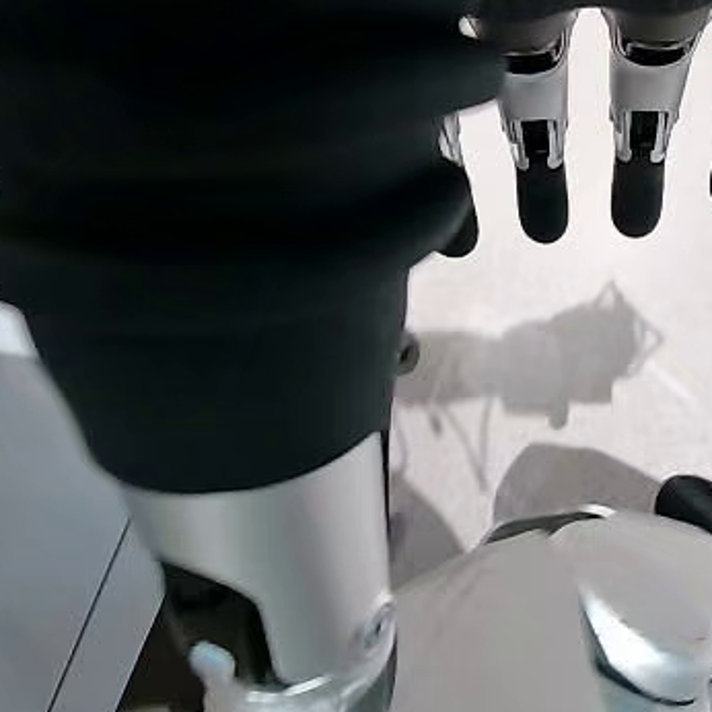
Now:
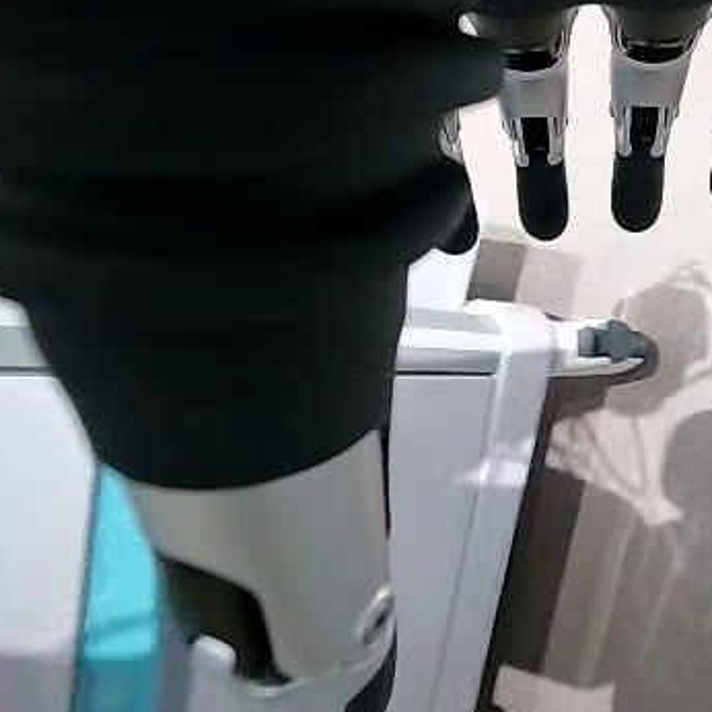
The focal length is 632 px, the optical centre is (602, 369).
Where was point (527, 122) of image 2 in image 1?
on the gripper
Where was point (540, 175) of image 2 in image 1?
on the gripper
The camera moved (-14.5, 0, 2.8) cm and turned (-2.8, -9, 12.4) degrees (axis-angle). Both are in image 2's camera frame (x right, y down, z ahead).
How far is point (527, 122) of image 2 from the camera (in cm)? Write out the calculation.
In image 1: it moves with the camera, so can't triangulate
Depth by eye: about 13.2 cm
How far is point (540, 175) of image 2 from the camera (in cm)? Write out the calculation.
In image 1: it moves with the camera, so can't triangulate
Depth by eye: about 14.3 cm
